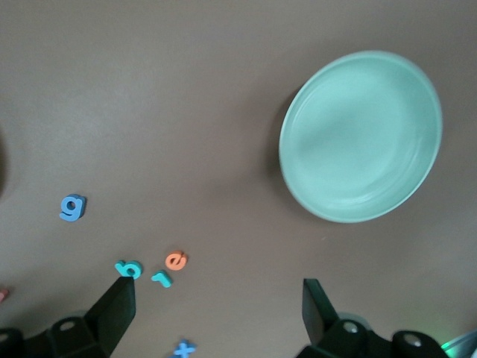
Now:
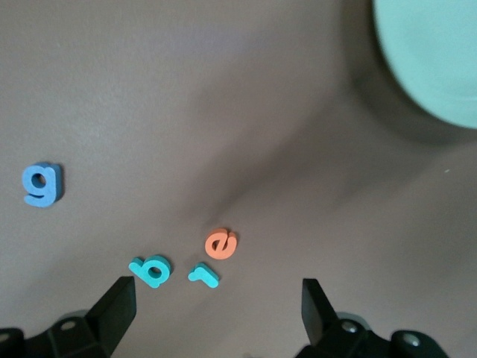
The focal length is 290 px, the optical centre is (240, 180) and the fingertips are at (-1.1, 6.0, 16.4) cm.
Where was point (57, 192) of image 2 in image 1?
[80, 213]
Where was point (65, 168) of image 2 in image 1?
[88, 199]
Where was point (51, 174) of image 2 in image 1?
[79, 202]
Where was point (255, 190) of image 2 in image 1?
[202, 231]
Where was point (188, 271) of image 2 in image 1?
[152, 274]
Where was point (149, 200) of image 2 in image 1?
[135, 226]
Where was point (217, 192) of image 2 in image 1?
[178, 228]
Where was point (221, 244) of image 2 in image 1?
[176, 260]
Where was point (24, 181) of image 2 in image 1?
[62, 205]
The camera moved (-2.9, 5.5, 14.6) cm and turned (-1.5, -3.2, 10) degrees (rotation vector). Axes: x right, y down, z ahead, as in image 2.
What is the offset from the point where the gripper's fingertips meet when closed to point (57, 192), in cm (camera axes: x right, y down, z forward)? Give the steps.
Same point in image 1: (80, 213)
Lens distortion: small
Without the rotation = (80, 213) rotated by (1.5, 3.2, -10) degrees = (108, 230)
Disparity in x = 108 - 57 = 51 px
Pixels from centre = 108 - 240 = -132 px
Depth = (focal length * move right - pixels from centre * move ahead) / disparity = (290 * (-2.9) - (-132) * 14.6) / 51 = (-841 - (-1927.2)) / 51 = 1086.2 / 51 = 21.3 cm
Right of the camera ~ -13.6 cm
Down from the camera ~ 0.9 cm
From the fingertips = (right, down, depth) - fingertips = (-13.6, 0.9, 21.3) - (-1.1, 6.0, 16.4) = (-12.5, -5.1, 4.9) cm
Is that point where the fingertips would close? no
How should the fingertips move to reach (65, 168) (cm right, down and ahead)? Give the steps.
Same point in image 1: (88, 199)
Lens distortion: small
Without the rotation = (88, 199) rotated by (1.5, 3.2, -10) degrees = (113, 215)
Disparity in x = 113 - 65 = 48 px
Pixels from centre = 113 - 240 = -127 px
Depth = (focal length * move right - pixels from centre * move ahead) / disparity = (290 * (-2.9) - (-127) * 14.6) / 48 = (-841 - (-1854.2)) / 48 = 1013.2 / 48 = 21.1 cm
Right of the camera = (x - centre x) * depth / focal length = (65 - 240) * 21.1 / 290 = -12.7 cm
Down from the camera = (y - centre y) * depth / focal length = (168 - 180) * 21.1 / 290 = -0.9 cm
From the fingertips = (right, down, depth) - fingertips = (-12.7, -0.9, 21.1) - (-1.1, 6.0, 16.4) = (-11.6, -6.9, 4.7) cm
Is that point where the fingertips would close? no
